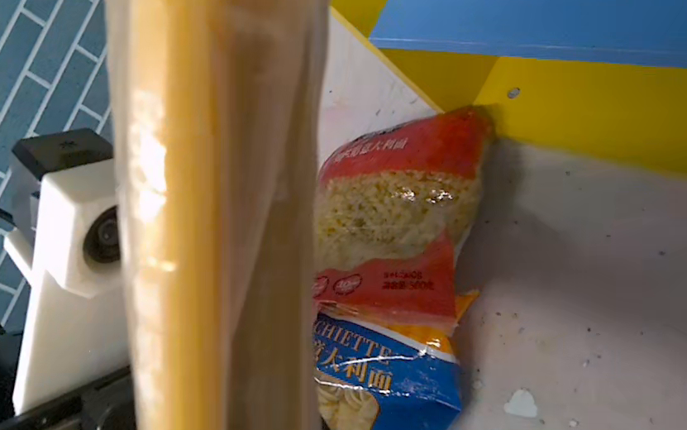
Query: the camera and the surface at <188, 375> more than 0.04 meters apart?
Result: yes
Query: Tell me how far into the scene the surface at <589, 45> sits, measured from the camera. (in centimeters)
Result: 33.6
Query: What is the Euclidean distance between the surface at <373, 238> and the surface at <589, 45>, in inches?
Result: 8.1
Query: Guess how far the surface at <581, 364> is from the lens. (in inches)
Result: 16.7
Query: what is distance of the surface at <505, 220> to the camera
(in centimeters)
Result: 49.4
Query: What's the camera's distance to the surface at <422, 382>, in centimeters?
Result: 43.8
